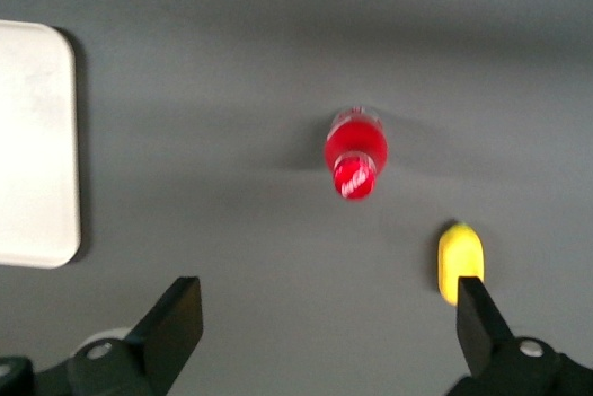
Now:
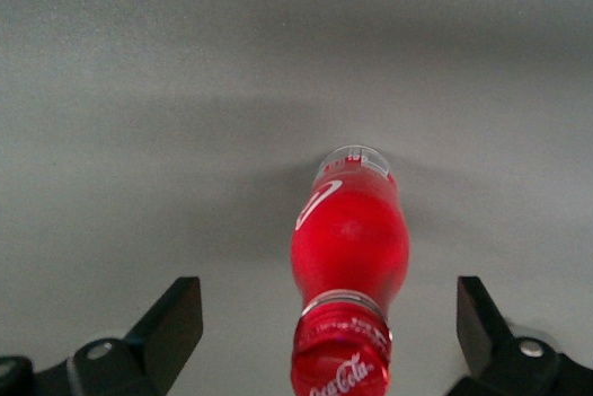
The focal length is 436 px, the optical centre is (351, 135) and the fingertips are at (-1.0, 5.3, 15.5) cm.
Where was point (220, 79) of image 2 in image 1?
[271, 61]
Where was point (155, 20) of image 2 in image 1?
[229, 23]
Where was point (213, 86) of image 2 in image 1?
[265, 65]
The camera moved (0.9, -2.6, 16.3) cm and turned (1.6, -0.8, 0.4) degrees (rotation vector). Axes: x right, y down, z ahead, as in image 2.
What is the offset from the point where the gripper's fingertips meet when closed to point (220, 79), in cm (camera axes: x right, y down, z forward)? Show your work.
In image 1: (271, 61)
Lens distortion: small
Without the rotation = (271, 61) rotated by (-1.6, 0.8, -0.4) degrees = (277, 74)
Shift in x = 277 - 220 = 57 px
Pixels from centre = 277 - 351 = -74 px
Depth = (focal length × move right - pixels from centre × move ahead) / shift = (436 × 0.9 - (-74) × 16.3) / 57 = (392.4 - (-1206.2)) / 57 = 1598.6 / 57 = 28.0 cm
Right of the camera = (x - centre x) × depth / focal length = (220 - 351) × 28.0 / 436 = -8.4 cm
Down from the camera = (y - centre y) × depth / focal length = (79 - 135) × 28.0 / 436 = -3.6 cm
From the fingertips = (right, down, depth) - fingertips = (-8.4, -3.6, 28.0) - (-1.0, 5.3, 15.5) = (-7.4, -8.9, 12.5) cm
Would the fingertips close on that exact spot? no
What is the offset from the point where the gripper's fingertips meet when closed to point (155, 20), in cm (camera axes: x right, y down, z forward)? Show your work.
In image 1: (229, 23)
Lens distortion: small
Without the rotation = (229, 23) rotated by (-1.6, 0.8, -0.4) degrees = (236, 37)
Shift in x = 236 - 155 = 81 px
Pixels from centre = 236 - 351 = -115 px
Depth = (focal length × move right - pixels from centre × move ahead) / shift = (436 × 0.9 - (-115) × 16.3) / 81 = (392.4 - (-1874.5)) / 81 = 2266.9 / 81 = 28.0 cm
Right of the camera ≈ -12.7 cm
Down from the camera ≈ -7.4 cm
From the fingertips = (right, down, depth) - fingertips = (-12.7, -7.4, 28.0) - (-1.0, 5.3, 15.5) = (-11.7, -12.7, 12.5) cm
Would the fingertips close on that exact spot? no
